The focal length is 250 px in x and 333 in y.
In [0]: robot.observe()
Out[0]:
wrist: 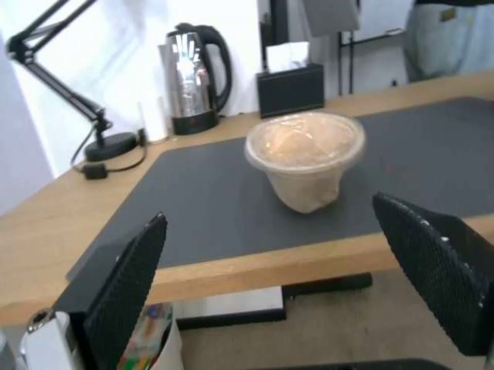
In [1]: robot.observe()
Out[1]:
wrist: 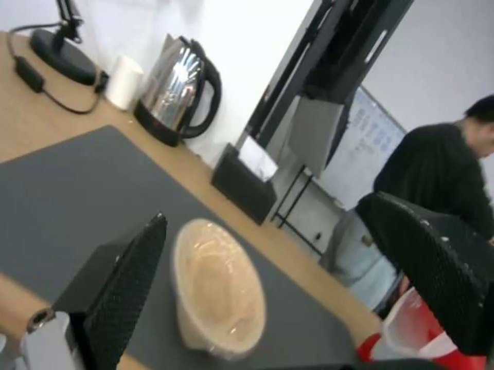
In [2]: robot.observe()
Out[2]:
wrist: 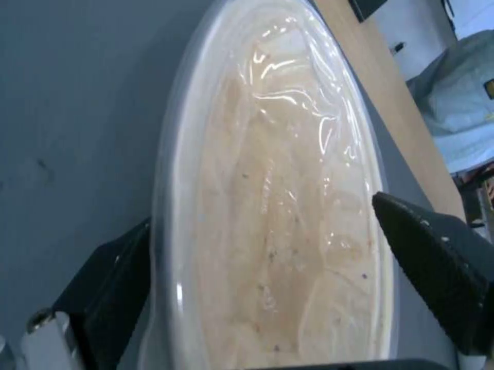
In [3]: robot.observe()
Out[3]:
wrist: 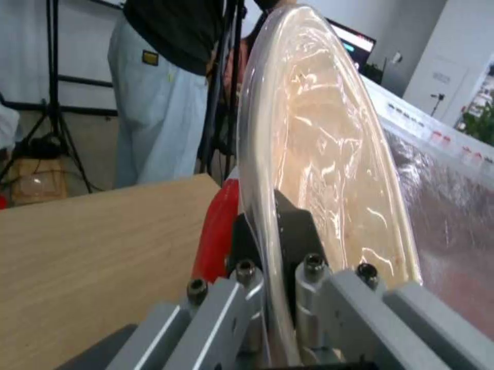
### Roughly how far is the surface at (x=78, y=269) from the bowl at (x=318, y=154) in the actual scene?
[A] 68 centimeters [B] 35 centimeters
B

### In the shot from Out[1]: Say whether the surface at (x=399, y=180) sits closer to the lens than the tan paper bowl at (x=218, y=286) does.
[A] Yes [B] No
B

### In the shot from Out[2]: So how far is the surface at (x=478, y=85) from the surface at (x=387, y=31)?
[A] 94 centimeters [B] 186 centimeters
B

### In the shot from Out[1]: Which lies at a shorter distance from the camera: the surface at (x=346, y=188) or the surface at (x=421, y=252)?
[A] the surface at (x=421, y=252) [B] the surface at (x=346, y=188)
A

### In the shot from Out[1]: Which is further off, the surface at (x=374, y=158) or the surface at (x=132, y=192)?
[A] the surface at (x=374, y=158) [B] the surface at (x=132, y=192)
A

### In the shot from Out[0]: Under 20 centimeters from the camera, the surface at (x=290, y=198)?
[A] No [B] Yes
A

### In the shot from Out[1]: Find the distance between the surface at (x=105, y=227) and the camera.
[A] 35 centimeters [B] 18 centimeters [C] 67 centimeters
A

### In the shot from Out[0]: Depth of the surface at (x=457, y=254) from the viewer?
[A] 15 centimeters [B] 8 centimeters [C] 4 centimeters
B

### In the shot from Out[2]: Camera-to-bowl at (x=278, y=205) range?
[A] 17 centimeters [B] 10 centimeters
A

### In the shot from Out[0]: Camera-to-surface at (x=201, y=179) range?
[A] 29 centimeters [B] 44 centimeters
B

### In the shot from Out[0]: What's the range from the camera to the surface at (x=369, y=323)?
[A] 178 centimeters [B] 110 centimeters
B

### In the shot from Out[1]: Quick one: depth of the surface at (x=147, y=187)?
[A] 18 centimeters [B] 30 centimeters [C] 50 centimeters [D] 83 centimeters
C

